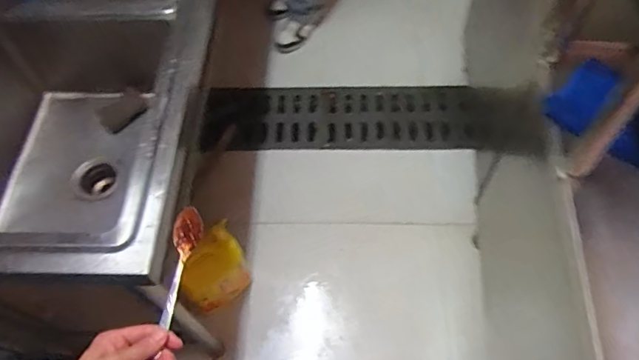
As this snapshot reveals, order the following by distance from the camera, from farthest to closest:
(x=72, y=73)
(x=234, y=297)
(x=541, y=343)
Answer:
(x=234, y=297) > (x=541, y=343) > (x=72, y=73)

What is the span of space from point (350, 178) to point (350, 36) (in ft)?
1.879

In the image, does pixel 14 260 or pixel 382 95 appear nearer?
pixel 14 260

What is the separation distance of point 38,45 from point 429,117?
1224mm

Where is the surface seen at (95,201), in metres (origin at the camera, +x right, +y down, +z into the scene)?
(-0.489, 0.046, 1.053)

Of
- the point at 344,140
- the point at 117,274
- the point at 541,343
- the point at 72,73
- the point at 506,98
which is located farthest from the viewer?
the point at 344,140

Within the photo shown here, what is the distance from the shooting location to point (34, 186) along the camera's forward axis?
1.050 meters

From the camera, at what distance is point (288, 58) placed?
1882 mm

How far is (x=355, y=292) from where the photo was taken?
4.917ft

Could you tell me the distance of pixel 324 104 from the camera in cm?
181.3

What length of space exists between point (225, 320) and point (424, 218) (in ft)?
2.292

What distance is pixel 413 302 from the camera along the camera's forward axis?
4.806 ft

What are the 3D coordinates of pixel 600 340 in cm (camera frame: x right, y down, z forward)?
(37.0, 21.1, 63.6)

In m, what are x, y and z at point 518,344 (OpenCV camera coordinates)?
(0.545, 0.450, 1.326)

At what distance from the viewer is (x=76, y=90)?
1177mm

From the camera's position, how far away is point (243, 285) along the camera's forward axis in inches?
57.33

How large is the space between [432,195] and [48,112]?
3.729ft

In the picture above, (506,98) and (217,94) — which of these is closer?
(506,98)

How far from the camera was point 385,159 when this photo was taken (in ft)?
5.606

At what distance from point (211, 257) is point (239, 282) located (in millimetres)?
209

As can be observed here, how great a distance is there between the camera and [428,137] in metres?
1.724

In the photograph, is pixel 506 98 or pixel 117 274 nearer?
pixel 117 274

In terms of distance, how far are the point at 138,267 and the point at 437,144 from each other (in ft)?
4.021
